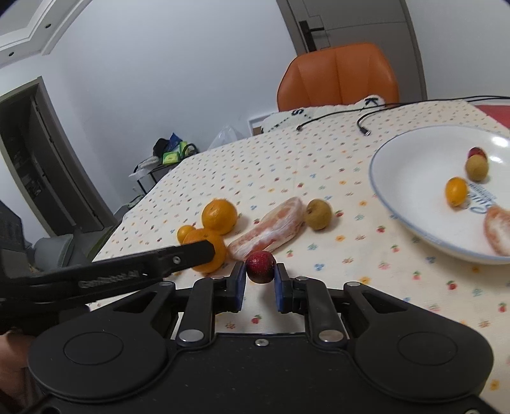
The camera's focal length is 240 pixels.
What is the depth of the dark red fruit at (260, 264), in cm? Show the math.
Physical size ≈ 2.0 cm
Edges: (260, 250), (260, 283)
Size in the image = 283 - 250 = 33 px
Distance from the camera = focal length * physical size / size in the image = 240 * 2.0 / 33 = 14.5 cm
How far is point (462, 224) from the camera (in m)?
0.143
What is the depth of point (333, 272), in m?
0.169
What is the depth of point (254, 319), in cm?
15.9
